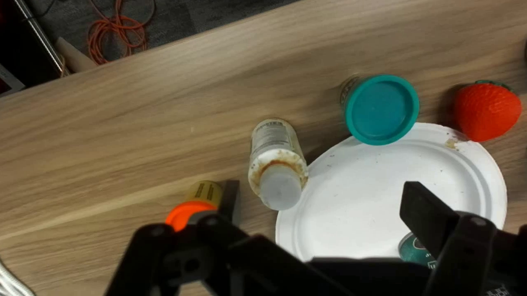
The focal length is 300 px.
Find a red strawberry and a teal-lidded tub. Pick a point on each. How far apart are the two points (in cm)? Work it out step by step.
Red strawberry: pixel (488, 111), depth ~ 22.5 cm
Teal-lidded tub: pixel (382, 109), depth ~ 21.2 cm
Offset in the image plane ~ 8.4 cm
Depth offset = 22.5 - 21.2 = 1.3 cm
Distance = sqrt(offset in the image plane**2 + depth offset**2) = sqrt(8.4**2 + 1.3**2) = 8.5 cm
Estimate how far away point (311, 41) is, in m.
0.246
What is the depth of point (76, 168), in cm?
28.7
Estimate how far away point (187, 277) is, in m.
0.113
